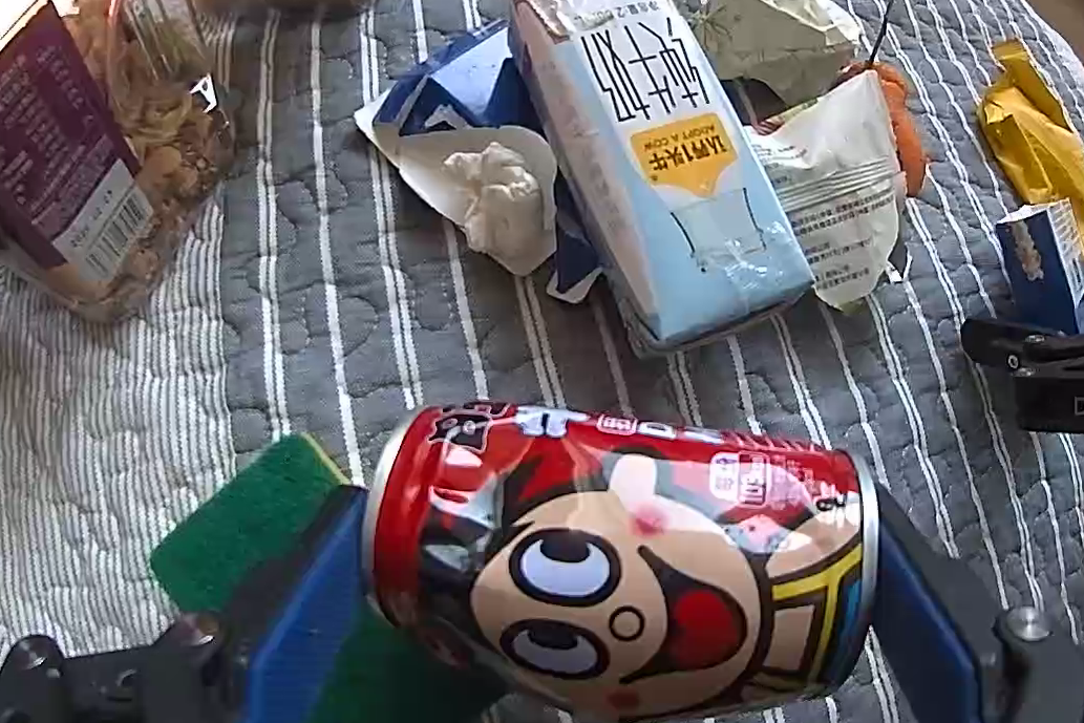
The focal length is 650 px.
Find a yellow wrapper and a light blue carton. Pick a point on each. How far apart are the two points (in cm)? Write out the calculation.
Yellow wrapper: at (1023, 119), depth ≈ 27.5 cm
Light blue carton: at (685, 218), depth ≈ 16.5 cm
Difference across the image ≈ 21.3 cm
Depth difference = 27.5 − 16.5 = 11.0 cm
Distance = √(difference across the image² + depth difference²) = √(21.3² + 11.0²) = 24.0 cm
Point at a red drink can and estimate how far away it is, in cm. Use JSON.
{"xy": [626, 569], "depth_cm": 9.0}
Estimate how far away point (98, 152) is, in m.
0.128
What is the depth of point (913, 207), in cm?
25.7
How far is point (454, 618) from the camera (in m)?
0.092
